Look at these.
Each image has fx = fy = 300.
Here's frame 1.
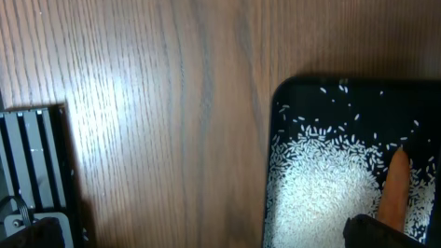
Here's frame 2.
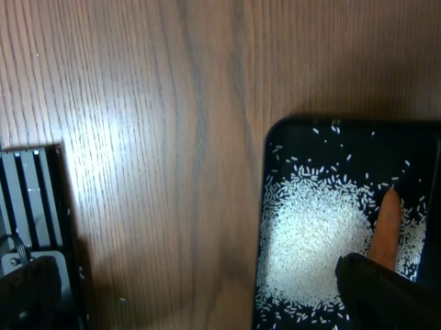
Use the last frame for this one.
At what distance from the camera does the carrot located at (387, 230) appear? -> 30.2 cm.
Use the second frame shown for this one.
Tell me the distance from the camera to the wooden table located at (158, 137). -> 29.9 cm.
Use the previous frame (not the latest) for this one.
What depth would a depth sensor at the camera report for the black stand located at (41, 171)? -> 29.6 cm.
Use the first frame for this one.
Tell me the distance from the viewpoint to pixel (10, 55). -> 29.1 cm.
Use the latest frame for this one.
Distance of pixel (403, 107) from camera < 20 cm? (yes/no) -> No.
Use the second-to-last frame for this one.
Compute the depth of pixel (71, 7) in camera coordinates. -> 28.3 cm.
